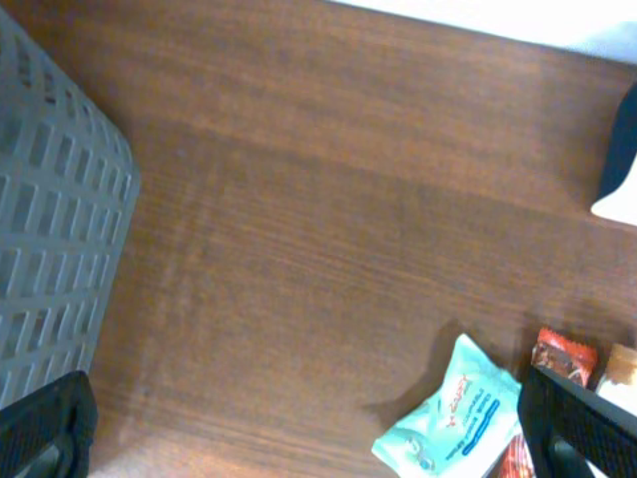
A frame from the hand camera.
sideways and vertical correction to aim the gripper at the green-white packet at (449, 438)? Round it.
You'd go 0.11 meters to the right and 0.22 meters down.

Please tell me the depth of the red snack bar at (564, 356) as seen from the camera. Round it.
It's about 0.35 meters away.

What's the along-axis gap between the gripper tips and the green-white packet at (449, 438)? Round it.
About 0.17 meters, forward only.

To center the gripper on the red snack bar at (564, 356), go left or right?
I'm going with right.

